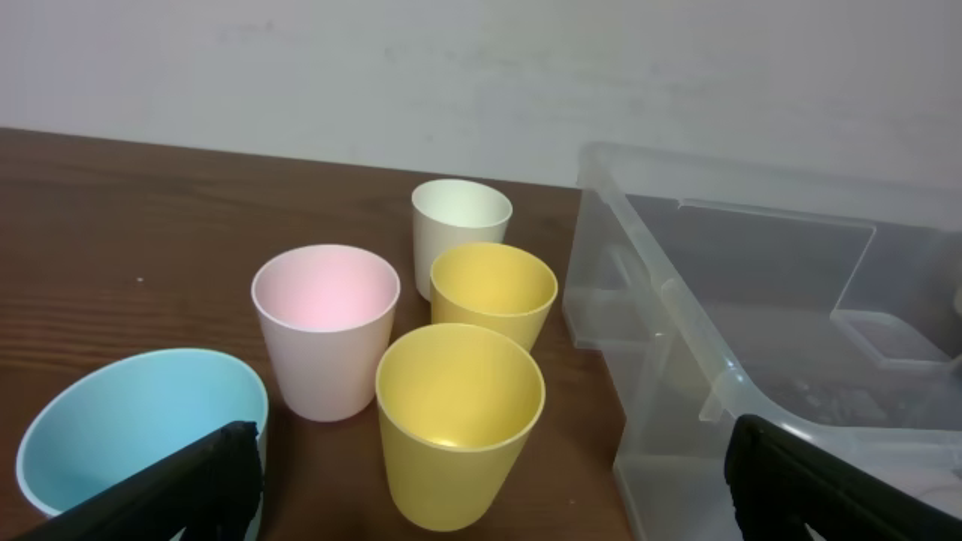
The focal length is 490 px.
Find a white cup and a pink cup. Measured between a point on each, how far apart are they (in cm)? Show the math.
White cup: pixel (462, 209), depth ≈ 39.0 cm
Pink cup: pixel (325, 290), depth ≈ 29.4 cm
Offset in the image plane ≈ 9.9 cm
Depth offset = 39.0 - 29.4 = 9.6 cm
Total distance = √(offset in the image plane² + depth offset²) = √(9.9² + 9.6²) = 13.8 cm
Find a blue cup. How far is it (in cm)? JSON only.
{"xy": [161, 397], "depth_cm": 20.8}
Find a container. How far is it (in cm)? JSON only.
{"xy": [767, 277], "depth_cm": 44.2}
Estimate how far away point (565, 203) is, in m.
0.59
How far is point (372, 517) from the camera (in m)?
0.24
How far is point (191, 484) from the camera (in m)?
0.07
